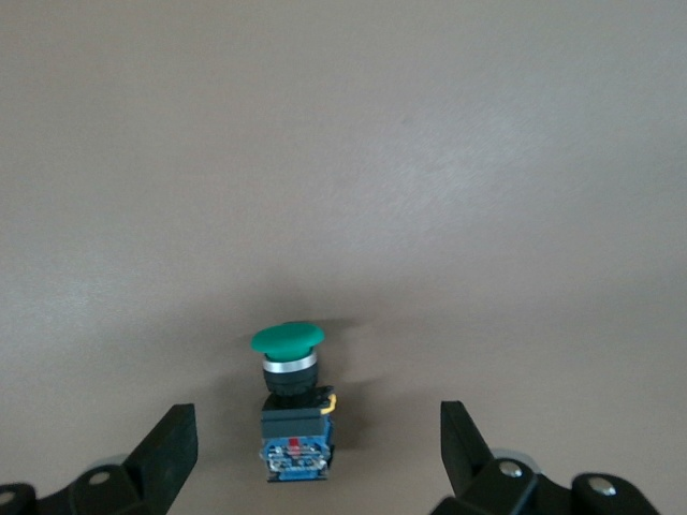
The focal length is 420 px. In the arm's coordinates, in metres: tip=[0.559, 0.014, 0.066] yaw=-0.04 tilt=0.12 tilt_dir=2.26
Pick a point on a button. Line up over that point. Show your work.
Button: pixel (293, 407)
Spot straight below the gripper: (336, 362)
Offset right in the picture: about -0.020 m
Offset up in the picture: about -0.018 m
Picture right, in the arm's axes = (cos(yaw), sin(yaw)) = (cos(-0.04), sin(-0.04)) = (0.999, -0.040)
Picture up, in the arm's axes = (-sin(yaw), cos(yaw)) = (0.040, 0.999)
Move = offset right * picture right + offset up * picture up = -0.020 * (0.999, -0.040) + (-0.018) * (0.040, 0.999) = (-0.021, -0.017) m
Target = tip + move = (0.559, 0.014) + (-0.021, -0.017) = (0.538, -0.003) m
Length of the move = sqrt((-0.021)^2 + (-0.017)^2) = 0.027 m
Already lined up (within 0.02 m)? 0.027 >= 0.02, so no
